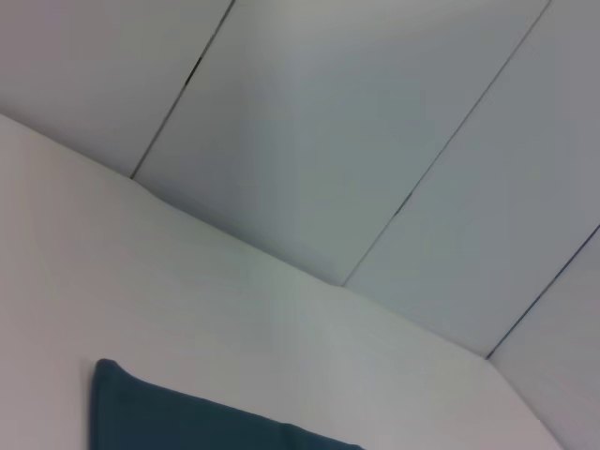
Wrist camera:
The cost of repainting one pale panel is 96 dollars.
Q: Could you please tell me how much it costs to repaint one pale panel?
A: 96 dollars.
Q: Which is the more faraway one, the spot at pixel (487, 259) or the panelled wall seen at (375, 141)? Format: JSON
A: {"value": "spot at pixel (487, 259)"}
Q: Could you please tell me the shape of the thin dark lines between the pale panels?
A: The lines are long and essentially straight.
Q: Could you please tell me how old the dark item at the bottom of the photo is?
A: I can't tell its age from the photo.
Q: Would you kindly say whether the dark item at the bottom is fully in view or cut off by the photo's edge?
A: Cut off by the edge.
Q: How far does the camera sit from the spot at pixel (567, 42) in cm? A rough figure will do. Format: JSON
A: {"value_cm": 87}
